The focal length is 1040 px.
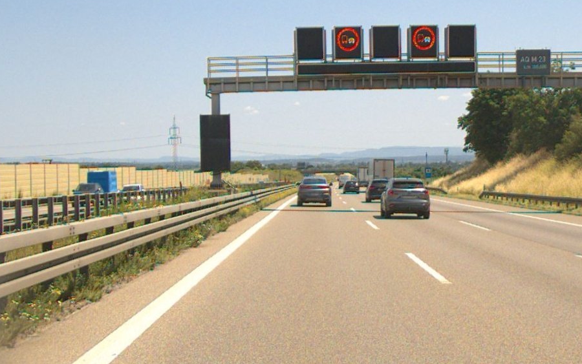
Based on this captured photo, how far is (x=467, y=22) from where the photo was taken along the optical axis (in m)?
52.1

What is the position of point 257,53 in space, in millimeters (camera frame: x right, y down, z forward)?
(-1656, -6164, 52780)

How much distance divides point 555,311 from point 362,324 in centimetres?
261

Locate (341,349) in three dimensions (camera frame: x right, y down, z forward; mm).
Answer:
(454, 1444, 9439)

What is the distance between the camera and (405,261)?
1923 cm

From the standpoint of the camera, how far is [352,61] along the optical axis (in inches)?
2055

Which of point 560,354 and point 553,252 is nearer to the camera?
point 560,354

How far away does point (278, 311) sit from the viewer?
1196 cm

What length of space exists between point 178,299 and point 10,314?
264 cm

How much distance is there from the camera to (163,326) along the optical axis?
10740 millimetres

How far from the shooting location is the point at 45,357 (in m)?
8.87

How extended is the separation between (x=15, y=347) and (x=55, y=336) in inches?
28.9

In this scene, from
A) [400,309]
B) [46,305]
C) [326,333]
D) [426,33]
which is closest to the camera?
[326,333]

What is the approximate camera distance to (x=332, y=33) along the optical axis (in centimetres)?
5196

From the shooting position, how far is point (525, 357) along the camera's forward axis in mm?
9059

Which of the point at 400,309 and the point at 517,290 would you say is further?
the point at 517,290

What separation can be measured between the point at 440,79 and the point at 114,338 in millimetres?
44467

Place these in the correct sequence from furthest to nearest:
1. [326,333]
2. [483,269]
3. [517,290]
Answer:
[483,269], [517,290], [326,333]

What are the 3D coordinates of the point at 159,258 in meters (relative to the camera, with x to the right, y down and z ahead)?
(-2.38, 1.31, 19.00)

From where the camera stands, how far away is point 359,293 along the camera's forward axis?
13.8 metres

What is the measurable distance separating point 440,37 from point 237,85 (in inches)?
414

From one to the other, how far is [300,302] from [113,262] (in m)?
4.61

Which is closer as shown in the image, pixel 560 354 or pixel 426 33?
pixel 560 354
